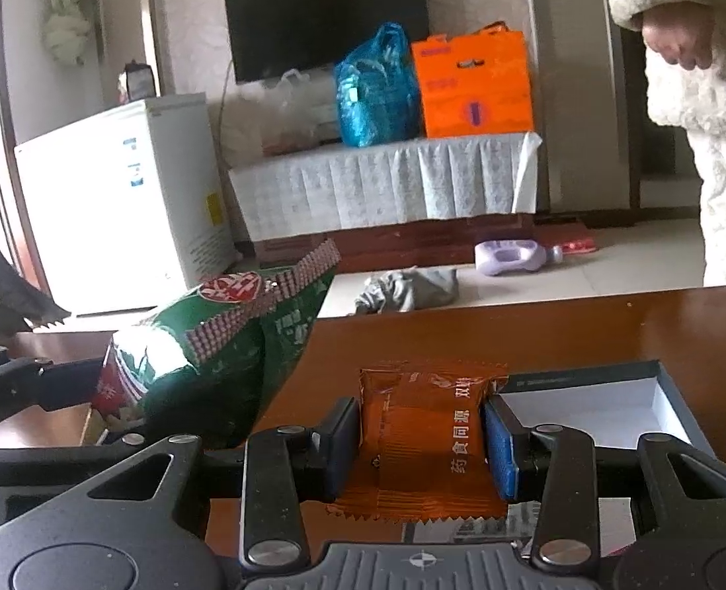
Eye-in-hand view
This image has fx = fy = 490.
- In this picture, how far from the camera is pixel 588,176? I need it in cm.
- approx. 203.2 cm
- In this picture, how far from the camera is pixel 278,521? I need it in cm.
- approx. 6.7 cm
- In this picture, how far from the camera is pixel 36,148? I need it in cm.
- approx. 177.3 cm
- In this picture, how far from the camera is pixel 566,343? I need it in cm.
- approx. 42.8 cm
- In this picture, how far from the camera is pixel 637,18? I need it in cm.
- approx. 42.4 cm
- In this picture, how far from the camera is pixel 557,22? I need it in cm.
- approx. 178.1 cm
